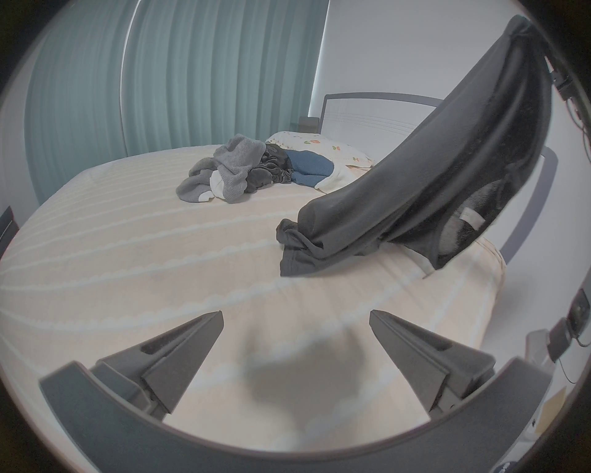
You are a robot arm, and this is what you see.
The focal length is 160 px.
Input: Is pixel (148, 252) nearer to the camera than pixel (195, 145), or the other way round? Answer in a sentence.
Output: Comparing how far pixel (195, 145) and pixel (148, 252) are from the camera, the nearer is pixel (148, 252).
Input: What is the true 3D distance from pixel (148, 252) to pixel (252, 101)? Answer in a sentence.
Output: Pixel (148, 252) and pixel (252, 101) sit about 1.52 m from each other.
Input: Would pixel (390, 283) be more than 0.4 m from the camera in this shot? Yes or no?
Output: no
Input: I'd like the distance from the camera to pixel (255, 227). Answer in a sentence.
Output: As far as I can tell, pixel (255, 227) is 0.28 m from the camera.
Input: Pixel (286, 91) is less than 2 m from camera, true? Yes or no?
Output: yes
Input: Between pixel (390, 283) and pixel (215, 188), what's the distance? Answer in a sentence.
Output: The actual distance between pixel (390, 283) and pixel (215, 188) is close to 0.40 m.
